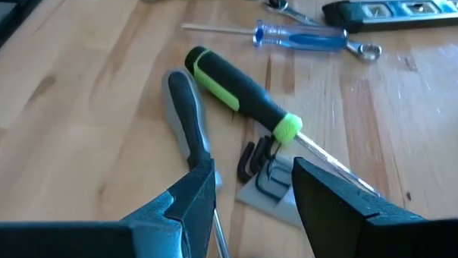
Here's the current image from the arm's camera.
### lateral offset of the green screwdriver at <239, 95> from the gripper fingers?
0.005 m left

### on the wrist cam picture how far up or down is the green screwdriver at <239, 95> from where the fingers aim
0.011 m up

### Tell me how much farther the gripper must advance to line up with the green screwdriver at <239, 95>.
0.091 m

